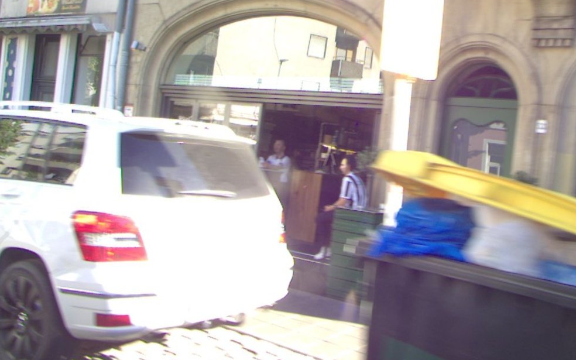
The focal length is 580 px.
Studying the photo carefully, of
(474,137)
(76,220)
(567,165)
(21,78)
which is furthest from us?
(21,78)

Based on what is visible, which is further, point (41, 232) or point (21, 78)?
point (21, 78)

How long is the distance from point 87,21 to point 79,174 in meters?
7.62

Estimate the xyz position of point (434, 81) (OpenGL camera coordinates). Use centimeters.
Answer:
(86, 56, -333)

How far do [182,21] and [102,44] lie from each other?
2430mm

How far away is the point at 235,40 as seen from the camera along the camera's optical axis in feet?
39.7

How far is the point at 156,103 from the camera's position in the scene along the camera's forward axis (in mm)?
10092

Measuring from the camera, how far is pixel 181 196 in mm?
4262

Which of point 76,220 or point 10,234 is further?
point 10,234

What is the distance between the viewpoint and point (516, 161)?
6397mm

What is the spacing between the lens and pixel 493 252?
2.02 meters

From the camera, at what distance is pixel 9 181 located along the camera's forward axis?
4.10 metres

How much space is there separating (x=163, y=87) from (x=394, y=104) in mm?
4421

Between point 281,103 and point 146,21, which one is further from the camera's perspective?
point 146,21

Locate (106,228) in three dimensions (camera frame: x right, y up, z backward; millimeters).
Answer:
(-1036, -266, -3467)

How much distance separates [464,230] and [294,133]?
11883mm

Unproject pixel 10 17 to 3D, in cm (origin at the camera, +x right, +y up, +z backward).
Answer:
(-549, 313, -1223)

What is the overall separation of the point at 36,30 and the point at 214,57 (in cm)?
325

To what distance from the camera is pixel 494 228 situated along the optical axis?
211 centimetres

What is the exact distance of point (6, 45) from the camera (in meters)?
12.4

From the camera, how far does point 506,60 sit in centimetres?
651

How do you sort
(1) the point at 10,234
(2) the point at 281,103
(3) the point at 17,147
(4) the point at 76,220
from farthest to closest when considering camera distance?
(2) the point at 281,103 → (3) the point at 17,147 → (1) the point at 10,234 → (4) the point at 76,220

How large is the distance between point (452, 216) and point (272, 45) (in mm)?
11023
